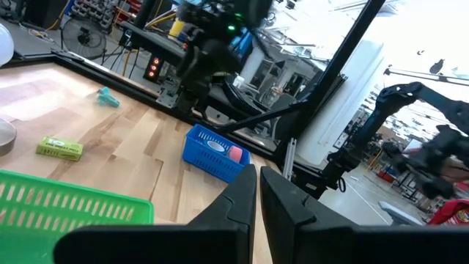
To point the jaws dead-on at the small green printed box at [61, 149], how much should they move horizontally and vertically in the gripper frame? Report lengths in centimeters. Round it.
29cm left and 9cm down
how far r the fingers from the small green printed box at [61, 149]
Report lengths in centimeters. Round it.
39cm
